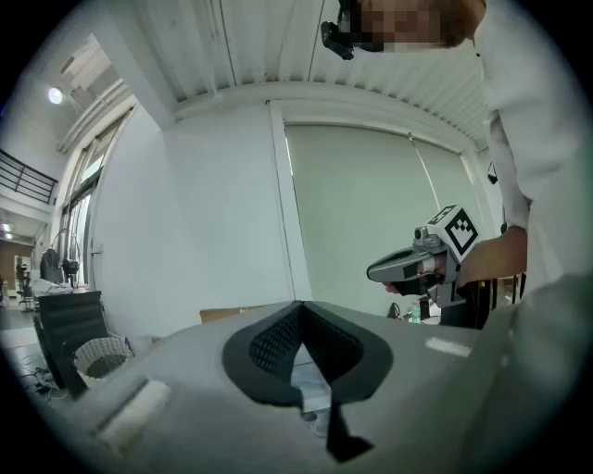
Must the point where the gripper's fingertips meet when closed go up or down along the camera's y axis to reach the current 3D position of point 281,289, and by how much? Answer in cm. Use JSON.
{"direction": "down", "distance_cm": 27.8}

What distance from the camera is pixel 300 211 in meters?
1.060

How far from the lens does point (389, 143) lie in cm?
130.5

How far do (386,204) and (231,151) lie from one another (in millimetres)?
1401

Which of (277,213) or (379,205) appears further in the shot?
(379,205)

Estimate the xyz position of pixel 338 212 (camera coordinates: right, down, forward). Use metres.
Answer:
(0.326, -0.177, 1.090)

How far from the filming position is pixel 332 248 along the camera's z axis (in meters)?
1.037

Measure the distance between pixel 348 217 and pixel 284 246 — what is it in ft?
1.945

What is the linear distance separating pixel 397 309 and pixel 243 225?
143.0 cm

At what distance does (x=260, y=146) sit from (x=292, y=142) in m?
0.369

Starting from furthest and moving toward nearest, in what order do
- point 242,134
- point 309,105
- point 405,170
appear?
point 405,170 > point 309,105 > point 242,134

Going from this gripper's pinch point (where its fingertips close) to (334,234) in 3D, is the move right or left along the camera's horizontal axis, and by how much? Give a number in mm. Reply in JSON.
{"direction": "right", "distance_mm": 277}

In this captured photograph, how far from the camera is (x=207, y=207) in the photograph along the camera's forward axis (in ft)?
2.738

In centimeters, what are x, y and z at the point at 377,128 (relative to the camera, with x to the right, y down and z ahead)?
(93.9, -125.8, 128.3)

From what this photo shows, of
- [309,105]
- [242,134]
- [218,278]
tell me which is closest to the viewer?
[218,278]

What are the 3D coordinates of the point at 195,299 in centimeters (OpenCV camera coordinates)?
(-65.4, 41.9, 73.2)

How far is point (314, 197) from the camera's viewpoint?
109.0 centimetres

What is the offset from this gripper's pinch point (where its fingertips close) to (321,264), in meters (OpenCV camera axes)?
(0.169, 0.169, 0.901)

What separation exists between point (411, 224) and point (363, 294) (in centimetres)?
84.7

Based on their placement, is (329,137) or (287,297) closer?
(287,297)

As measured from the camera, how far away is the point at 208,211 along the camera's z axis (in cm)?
83.2

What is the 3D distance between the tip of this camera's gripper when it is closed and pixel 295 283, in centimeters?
72.0

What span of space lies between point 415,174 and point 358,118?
0.927 m

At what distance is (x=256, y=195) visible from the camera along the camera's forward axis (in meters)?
0.883

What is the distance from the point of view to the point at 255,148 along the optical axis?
94.1 cm

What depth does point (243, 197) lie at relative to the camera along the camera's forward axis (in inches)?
34.32

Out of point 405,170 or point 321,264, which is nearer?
point 321,264
